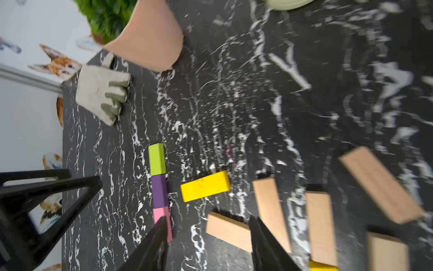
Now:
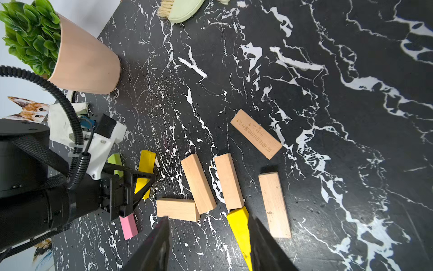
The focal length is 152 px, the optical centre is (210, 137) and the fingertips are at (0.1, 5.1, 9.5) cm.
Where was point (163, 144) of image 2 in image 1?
[226, 151]
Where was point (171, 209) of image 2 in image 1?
[228, 232]
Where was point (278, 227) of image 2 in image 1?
out of view
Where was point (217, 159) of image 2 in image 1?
[310, 196]
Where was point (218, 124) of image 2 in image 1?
[315, 152]
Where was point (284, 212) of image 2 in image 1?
out of view
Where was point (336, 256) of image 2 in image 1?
out of view
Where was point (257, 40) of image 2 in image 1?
[406, 62]
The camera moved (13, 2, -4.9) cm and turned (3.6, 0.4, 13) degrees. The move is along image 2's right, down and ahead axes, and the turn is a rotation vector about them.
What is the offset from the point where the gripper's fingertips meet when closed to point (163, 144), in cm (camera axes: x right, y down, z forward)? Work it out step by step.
Same point in image 1: (226, 151)
Lens distortion: small
With the camera's turn undone = (226, 151) rotated by (-3.6, -0.4, -13) degrees = (229, 157)
Disparity in x = 229 - 163 = 66 px
Pixels from centre = 229 - 210 = 19 px
Depth = (focal length * move right - pixels from centre * move ahead) / disparity = (152 * 13 - 19 * (-4.9)) / 66 = (1976 - (-93.1)) / 66 = 2069.1 / 66 = 31.3 cm
Right of the camera = (x - centre x) * depth / focal length = (163 - 210) * 31.3 / 152 = -9.7 cm
Down from the camera = (y - centre y) * depth / focal length = (144 - 137) * 31.3 / 152 = 1.4 cm
From the fingertips = (right, down, depth) - fingertips = (-9.7, 1.4, 31.3) - (0.1, 5.1, 9.5) = (-9.8, -3.7, 21.8) cm
Between the fingers? no
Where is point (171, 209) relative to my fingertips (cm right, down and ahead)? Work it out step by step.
Same point in image 1: (228, 232)
Lens distortion: small
With the camera's turn undone = (228, 232) rotated by (-3.6, -0.4, -13) degrees = (251, 239)
Disparity in x = 251 - 171 = 80 px
Pixels from centre = 251 - 210 = 41 px
Depth = (focal length * move right - pixels from centre * move ahead) / disparity = (152 * 13 - 41 * (-4.9)) / 80 = (1976 - (-200.9)) / 80 = 2176.9 / 80 = 27.2 cm
Right of the camera ~ -6.9 cm
Down from the camera ~ 12.1 cm
From the fingertips = (right, down, depth) - fingertips = (-6.9, 12.1, 27.2) - (0.1, 5.1, 9.5) = (-7.0, 7.0, 17.7) cm
Between the fingers? no
